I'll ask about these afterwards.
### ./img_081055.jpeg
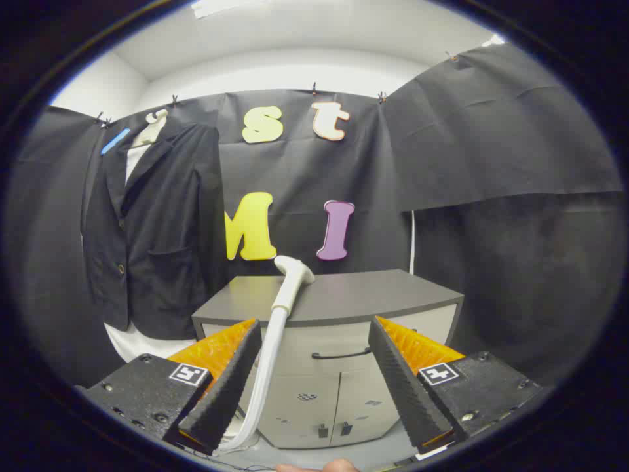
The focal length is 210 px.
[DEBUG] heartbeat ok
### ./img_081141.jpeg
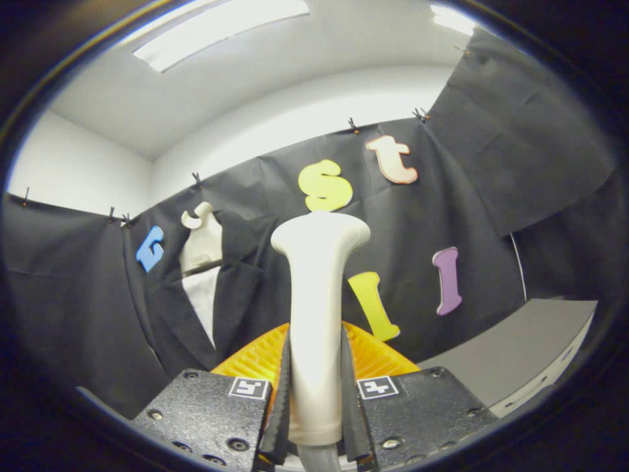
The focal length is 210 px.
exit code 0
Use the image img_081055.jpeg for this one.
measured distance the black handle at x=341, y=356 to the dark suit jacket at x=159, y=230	46 centimetres
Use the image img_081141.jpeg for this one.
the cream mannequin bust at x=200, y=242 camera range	35 centimetres
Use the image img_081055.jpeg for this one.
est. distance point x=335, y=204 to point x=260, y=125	58 centimetres
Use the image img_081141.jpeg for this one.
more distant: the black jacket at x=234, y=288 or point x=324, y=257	The black jacket at x=234, y=288
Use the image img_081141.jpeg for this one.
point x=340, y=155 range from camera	85 centimetres
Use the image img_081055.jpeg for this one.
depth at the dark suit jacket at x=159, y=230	37 centimetres
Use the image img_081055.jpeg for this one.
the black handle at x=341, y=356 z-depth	30 centimetres
